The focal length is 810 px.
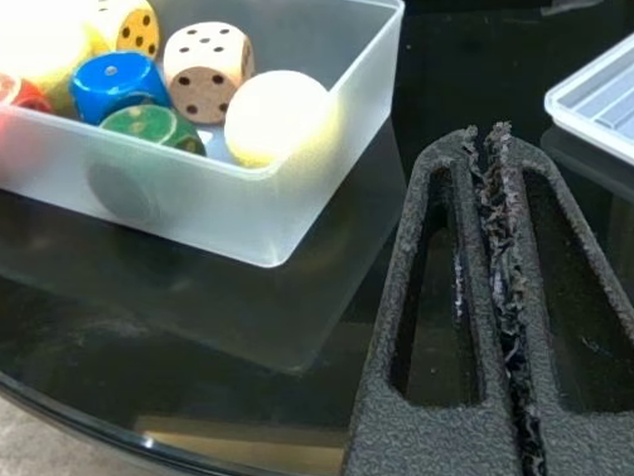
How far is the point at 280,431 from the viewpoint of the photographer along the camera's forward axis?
371 mm

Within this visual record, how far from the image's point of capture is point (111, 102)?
47.8 cm

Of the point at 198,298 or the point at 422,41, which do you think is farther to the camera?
the point at 422,41

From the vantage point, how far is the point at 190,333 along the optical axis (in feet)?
1.362

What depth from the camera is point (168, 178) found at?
41.3 cm

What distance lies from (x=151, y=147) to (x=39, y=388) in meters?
0.124

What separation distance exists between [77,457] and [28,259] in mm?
488

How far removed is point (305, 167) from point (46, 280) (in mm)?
154

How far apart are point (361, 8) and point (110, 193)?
18.2 cm

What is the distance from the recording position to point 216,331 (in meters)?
0.414

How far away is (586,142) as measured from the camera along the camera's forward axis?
0.484 meters

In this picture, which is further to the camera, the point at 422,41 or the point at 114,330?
the point at 422,41

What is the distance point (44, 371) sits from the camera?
0.409 meters

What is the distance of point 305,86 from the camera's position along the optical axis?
0.446 meters

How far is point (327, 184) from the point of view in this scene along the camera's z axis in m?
0.455

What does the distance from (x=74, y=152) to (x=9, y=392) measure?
0.122 meters

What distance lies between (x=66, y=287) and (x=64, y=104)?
4.99 inches

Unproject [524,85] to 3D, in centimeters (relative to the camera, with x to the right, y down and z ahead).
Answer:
(14.0, -10.3, 53.2)

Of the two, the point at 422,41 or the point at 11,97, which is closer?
the point at 11,97

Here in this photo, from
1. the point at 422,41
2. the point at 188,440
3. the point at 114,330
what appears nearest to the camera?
the point at 188,440

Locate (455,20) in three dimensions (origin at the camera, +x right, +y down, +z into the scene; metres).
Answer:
(0.104, -0.163, 0.597)

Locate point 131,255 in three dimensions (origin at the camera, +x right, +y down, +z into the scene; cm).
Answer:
(-9.9, 0.9, 45.7)

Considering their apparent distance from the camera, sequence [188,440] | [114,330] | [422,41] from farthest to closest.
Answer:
[422,41] > [114,330] > [188,440]
